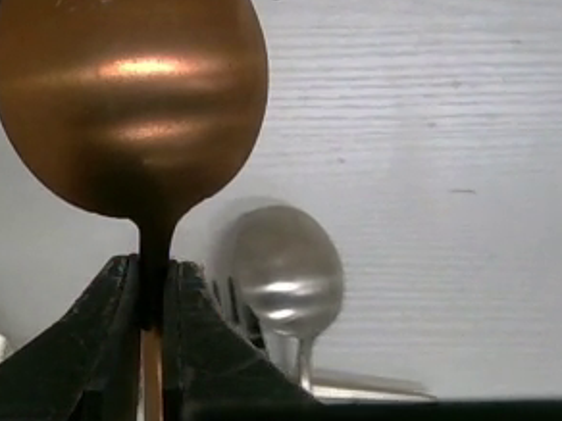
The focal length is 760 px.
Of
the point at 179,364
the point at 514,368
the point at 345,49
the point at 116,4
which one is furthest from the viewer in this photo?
the point at 514,368

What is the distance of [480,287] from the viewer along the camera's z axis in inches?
12.72

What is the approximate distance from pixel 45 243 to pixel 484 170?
180 millimetres

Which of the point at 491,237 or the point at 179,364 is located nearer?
the point at 179,364

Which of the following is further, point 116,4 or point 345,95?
point 345,95

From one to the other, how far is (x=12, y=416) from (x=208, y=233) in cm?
22.8

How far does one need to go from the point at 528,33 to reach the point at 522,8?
0.010 metres

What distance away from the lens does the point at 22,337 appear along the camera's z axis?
0.286m

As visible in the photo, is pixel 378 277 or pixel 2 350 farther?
pixel 378 277

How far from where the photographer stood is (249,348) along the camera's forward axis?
9.7 centimetres

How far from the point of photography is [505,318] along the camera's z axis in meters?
0.326

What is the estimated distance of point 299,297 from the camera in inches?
11.99

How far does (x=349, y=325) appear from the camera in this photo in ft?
1.026

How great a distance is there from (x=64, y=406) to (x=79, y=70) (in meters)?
0.069

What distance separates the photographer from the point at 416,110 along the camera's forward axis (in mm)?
314

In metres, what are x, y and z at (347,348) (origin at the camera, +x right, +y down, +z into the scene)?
(0.026, 0.056, 0.313)

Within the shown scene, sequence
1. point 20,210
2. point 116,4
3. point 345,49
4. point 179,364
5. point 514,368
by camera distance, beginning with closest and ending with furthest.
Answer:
1. point 179,364
2. point 116,4
3. point 20,210
4. point 345,49
5. point 514,368

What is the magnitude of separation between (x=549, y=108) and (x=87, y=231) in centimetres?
19.5

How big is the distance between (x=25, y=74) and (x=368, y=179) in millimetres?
202

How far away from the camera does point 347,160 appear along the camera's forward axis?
1.014 feet

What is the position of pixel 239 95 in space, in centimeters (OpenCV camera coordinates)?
(-0.8, -2.1, 13.5)

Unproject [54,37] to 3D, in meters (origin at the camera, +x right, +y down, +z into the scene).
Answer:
(-0.039, -0.030, 0.125)

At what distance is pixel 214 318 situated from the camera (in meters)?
0.109
